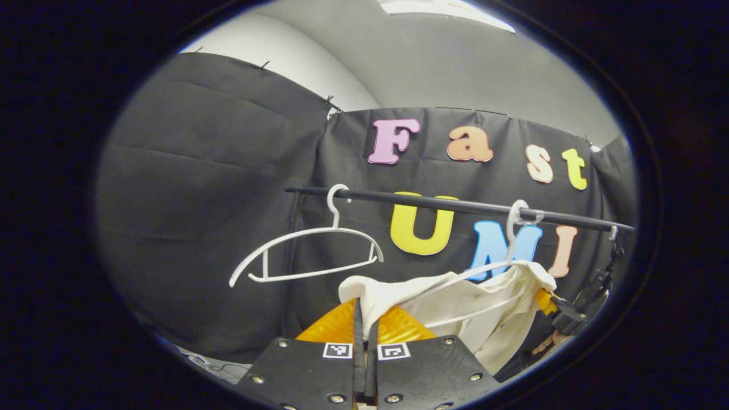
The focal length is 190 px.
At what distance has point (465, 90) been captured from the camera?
1593 millimetres

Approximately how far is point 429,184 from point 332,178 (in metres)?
0.523

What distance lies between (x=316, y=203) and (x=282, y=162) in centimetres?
32.8

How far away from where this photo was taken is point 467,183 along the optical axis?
29.15 inches

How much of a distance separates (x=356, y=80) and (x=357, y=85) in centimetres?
7.9

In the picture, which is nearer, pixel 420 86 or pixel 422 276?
pixel 422 276

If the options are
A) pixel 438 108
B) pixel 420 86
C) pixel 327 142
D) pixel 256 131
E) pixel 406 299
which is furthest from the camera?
pixel 420 86

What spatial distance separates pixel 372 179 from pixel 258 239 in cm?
68.6

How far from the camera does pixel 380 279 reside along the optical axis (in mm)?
798

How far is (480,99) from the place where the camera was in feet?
5.368

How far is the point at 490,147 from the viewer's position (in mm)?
706

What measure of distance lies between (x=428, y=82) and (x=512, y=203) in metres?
2.043

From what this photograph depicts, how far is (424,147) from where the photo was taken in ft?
2.794

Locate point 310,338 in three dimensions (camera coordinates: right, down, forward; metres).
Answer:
(-0.030, 0.082, 0.072)

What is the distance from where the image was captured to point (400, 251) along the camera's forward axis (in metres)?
0.792

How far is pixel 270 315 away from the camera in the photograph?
2.605ft

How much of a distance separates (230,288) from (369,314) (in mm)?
932

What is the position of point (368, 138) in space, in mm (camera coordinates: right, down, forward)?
(23, -454, 977)

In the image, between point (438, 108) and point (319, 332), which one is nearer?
point (319, 332)

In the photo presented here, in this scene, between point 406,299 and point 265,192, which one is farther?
point 265,192

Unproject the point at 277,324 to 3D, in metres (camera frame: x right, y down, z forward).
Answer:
(-0.552, 0.835, 0.816)

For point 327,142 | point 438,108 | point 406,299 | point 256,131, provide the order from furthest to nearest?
point 327,142 > point 438,108 > point 256,131 > point 406,299

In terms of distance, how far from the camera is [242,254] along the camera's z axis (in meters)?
0.712
